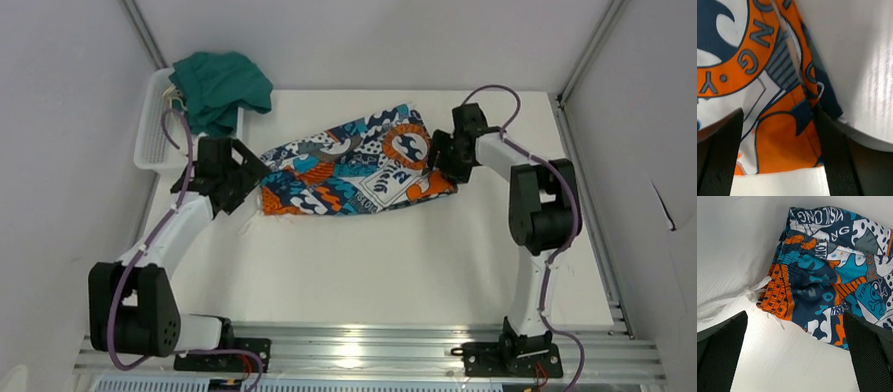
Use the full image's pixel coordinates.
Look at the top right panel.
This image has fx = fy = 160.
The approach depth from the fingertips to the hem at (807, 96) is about 1.1 cm.
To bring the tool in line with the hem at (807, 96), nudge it right.
